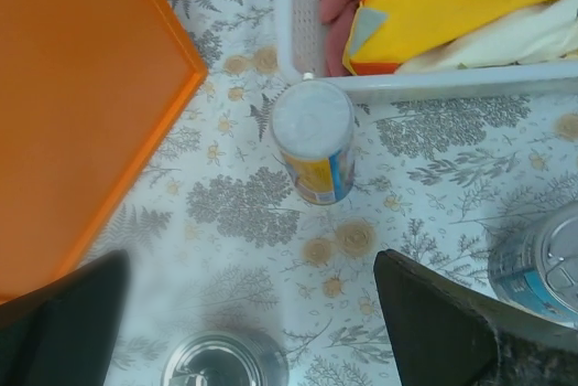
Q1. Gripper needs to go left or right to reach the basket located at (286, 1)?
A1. right

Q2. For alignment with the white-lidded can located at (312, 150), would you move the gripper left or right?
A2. right

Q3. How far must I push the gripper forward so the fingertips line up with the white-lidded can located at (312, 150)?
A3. 0.156 m

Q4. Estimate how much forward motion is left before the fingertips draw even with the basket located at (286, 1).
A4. 0.328 m

